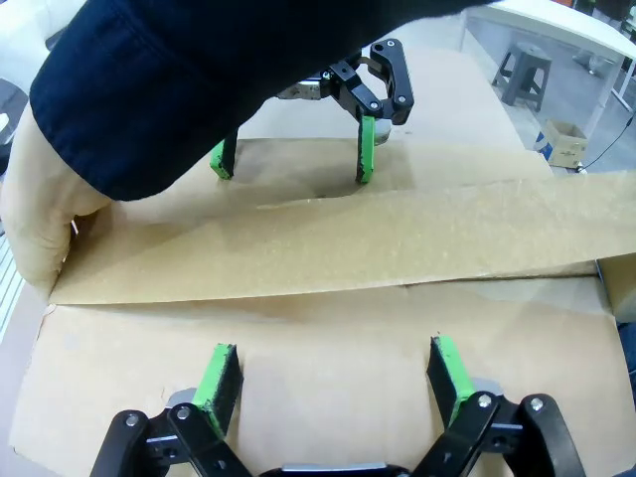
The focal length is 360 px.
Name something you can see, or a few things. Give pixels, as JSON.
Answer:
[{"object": "wide band", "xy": [397, 244]}]

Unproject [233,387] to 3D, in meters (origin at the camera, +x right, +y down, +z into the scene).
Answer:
(-0.036, 0.059, 0.140)

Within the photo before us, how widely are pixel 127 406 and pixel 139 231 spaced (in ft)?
0.343

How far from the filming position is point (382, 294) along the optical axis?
179 millimetres

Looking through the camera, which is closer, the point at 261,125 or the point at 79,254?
the point at 79,254

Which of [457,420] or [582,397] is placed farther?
[582,397]

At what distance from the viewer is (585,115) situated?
2.004 meters

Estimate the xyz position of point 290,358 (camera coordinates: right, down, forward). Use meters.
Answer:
(-0.013, 0.052, 0.162)

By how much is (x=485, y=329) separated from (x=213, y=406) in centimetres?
13.2

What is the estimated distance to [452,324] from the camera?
168mm

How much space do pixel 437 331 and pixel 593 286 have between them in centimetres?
10.9

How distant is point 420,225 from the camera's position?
16.6cm

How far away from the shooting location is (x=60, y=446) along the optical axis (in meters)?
0.129

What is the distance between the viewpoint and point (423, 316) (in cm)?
17.1

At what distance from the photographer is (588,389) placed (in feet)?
0.452

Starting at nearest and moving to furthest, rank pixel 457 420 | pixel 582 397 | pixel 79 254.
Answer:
pixel 457 420
pixel 582 397
pixel 79 254

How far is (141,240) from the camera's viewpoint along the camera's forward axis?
0.643ft

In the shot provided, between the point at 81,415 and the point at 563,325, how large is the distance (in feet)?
0.852
